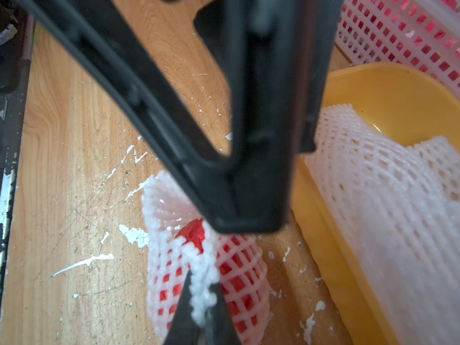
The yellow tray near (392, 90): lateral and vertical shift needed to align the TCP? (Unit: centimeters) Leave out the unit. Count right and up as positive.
(18.3, 5.6)
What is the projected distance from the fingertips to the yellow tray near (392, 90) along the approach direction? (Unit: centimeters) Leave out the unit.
14.7
